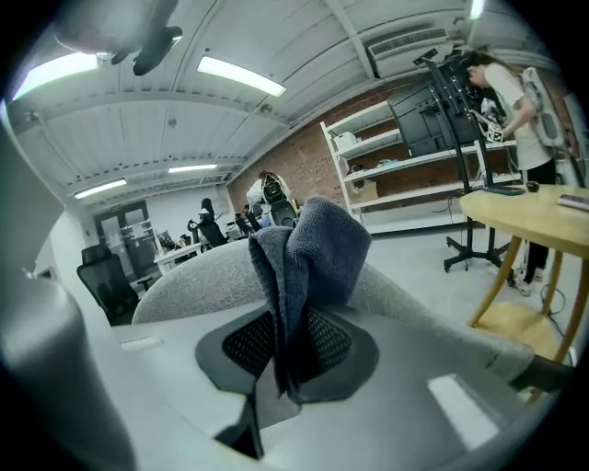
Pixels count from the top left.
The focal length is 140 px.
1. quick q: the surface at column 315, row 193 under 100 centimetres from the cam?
No.
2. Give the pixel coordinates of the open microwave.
This photo doesn't show any open microwave.
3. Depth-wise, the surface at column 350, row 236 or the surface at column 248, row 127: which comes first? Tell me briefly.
The surface at column 350, row 236, by the look of it.
